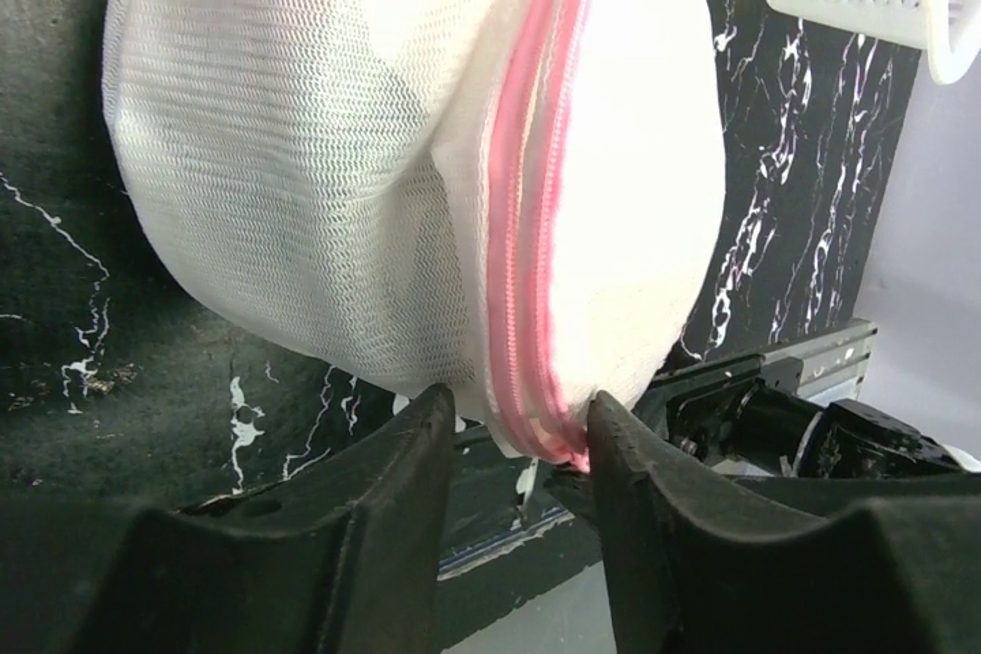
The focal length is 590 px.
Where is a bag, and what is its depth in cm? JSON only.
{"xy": [424, 169], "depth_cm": 12.0}
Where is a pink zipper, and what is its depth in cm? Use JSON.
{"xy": [523, 382], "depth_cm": 12.4}
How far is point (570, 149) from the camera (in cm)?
11.0
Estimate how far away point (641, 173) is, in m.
0.13
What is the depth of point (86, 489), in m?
0.18
